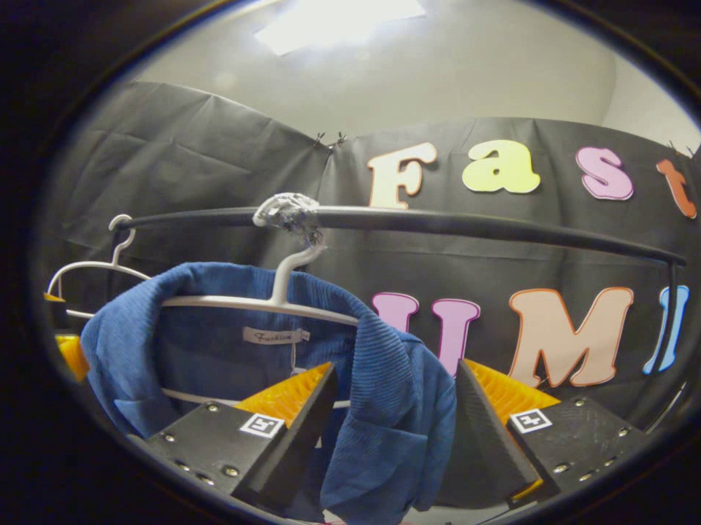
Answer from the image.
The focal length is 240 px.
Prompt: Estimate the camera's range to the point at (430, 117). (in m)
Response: Somewhere near 0.82 m.

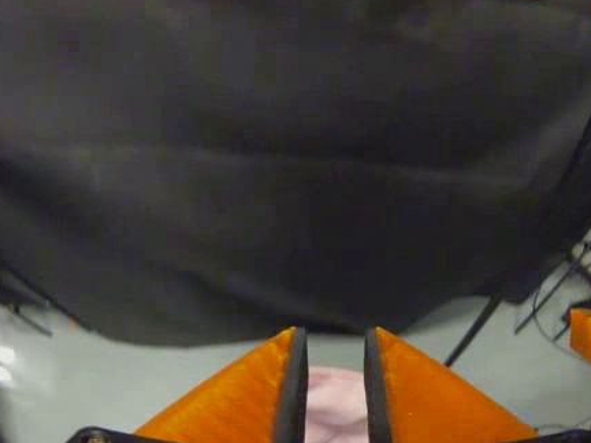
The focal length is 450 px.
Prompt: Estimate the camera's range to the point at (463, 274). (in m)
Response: Somewhere near 0.91 m.

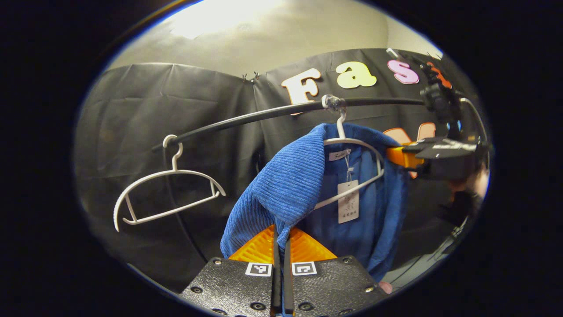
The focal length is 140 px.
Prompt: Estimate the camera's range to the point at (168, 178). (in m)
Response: Somewhere near 0.25 m.

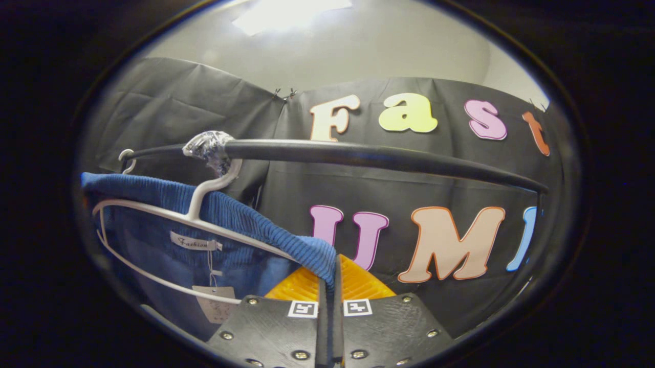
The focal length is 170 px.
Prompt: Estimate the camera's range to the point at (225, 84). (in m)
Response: Somewhere near 0.57 m.

